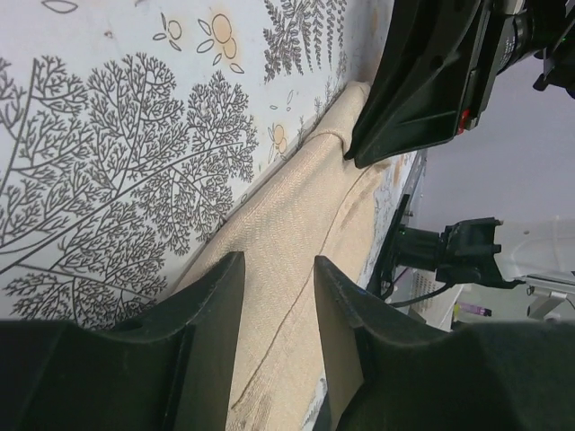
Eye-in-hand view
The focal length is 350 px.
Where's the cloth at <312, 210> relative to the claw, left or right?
right
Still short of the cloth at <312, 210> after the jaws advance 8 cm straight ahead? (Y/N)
N
